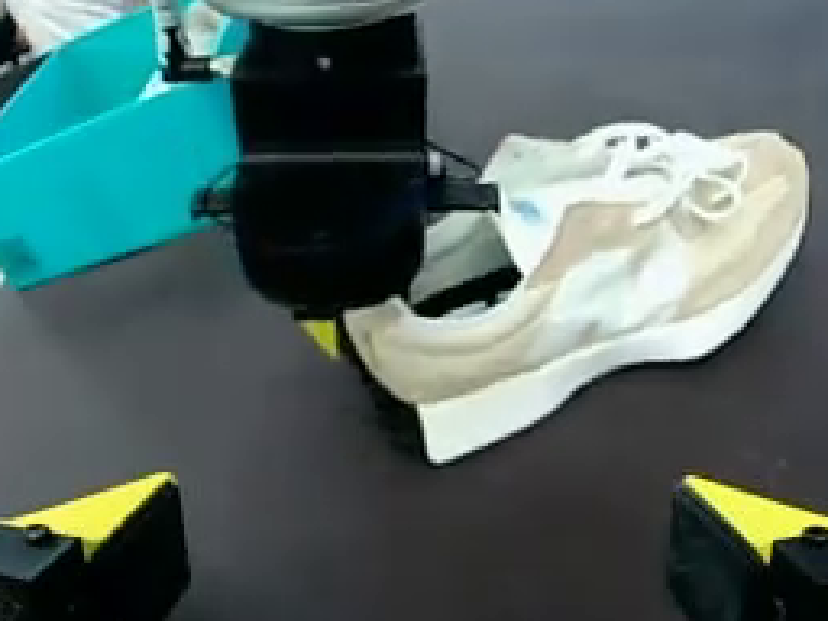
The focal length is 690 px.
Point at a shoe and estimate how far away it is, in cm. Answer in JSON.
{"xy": [648, 244], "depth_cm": 31.9}
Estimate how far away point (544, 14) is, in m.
0.783
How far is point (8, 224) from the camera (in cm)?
56.8
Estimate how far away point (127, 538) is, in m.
0.085
